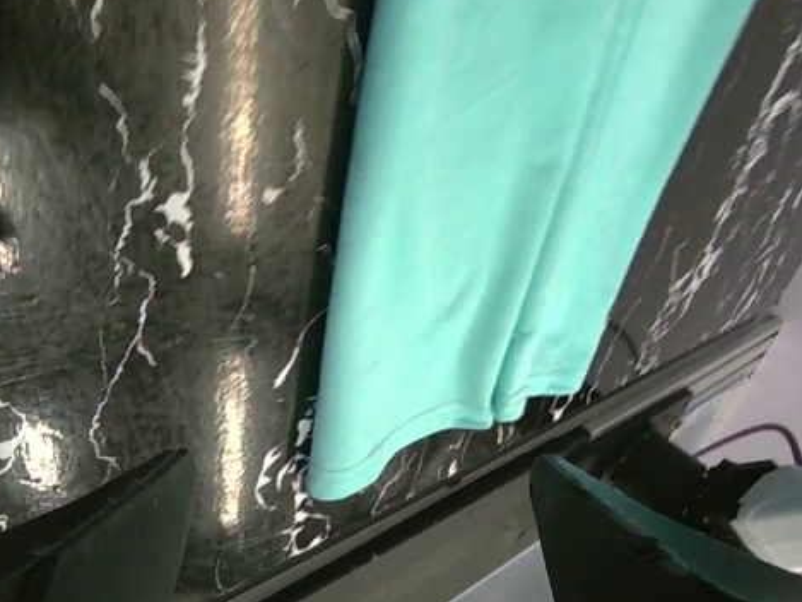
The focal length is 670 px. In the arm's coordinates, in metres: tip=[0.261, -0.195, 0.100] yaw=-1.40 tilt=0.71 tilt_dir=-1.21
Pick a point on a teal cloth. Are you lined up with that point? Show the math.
Teal cloth: at (532, 100)
Spot straight below the gripper: (170, 287)
Offset right in the image ≈ 0.146 m
Offset up in the image ≈ 0.027 m
Image right, in the arm's axes = (cos(yaw), sin(yaw)) = (cos(-1.40), sin(-1.40)) = (0.170, -0.985)
Image up, in the arm's axes = (-sin(yaw), cos(yaw)) = (0.985, 0.170)
Move = offset right × image right + offset up × image up = 0.146 × (0.170, -0.985) + 0.027 × (0.985, 0.170) = (0.051, -0.139) m
New position = tip + move = (0.261, -0.195) + (0.051, -0.139) = (0.312, -0.334) m
Distance to move = √(0.051² + (-0.139)²) = 0.148 m
Lined up (within 0.02 m)? 0.148 ≥ 0.02, so no
